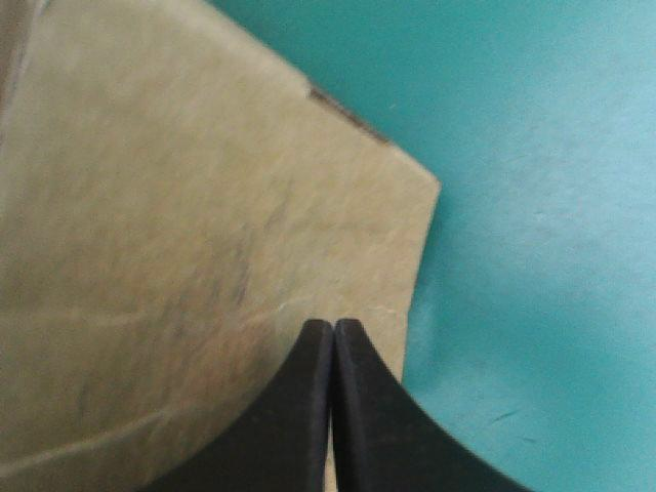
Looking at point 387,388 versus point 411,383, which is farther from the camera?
point 411,383

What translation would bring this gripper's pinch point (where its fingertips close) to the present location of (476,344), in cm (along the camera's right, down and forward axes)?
(6.7, 2.4, 11.2)

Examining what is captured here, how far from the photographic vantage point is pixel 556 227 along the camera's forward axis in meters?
0.23

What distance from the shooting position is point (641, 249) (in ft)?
0.69

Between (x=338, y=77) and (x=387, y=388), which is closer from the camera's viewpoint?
(x=387, y=388)

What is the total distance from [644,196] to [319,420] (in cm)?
19.3

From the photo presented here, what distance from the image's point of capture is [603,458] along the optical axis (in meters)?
0.21

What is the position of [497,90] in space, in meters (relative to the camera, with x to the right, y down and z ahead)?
(0.080, -0.062, 0.239)

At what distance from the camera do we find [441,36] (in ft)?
0.83

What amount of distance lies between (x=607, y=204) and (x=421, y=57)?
0.11 m

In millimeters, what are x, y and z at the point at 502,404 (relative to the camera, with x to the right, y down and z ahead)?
(79, 81, 228)

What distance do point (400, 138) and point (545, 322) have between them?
0.358 ft

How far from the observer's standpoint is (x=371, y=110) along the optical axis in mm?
263

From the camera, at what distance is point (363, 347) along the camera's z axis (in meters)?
0.10

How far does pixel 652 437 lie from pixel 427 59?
192 millimetres

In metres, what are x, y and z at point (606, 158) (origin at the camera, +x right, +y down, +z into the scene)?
(0.120, -0.027, 0.219)

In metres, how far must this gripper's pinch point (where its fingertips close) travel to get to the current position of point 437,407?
0.14

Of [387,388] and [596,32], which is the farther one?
[596,32]

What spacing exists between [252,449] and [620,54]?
228 mm

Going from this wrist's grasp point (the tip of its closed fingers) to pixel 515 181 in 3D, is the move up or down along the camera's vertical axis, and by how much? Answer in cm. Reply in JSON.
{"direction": "up", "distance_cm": 5.1}

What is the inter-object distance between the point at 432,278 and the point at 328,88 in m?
0.12

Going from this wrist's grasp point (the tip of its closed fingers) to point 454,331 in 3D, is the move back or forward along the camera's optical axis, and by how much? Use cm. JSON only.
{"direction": "forward", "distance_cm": 11.6}

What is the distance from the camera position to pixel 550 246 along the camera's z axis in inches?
8.85

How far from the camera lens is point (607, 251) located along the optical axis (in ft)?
0.71

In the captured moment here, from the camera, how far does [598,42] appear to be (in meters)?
0.22
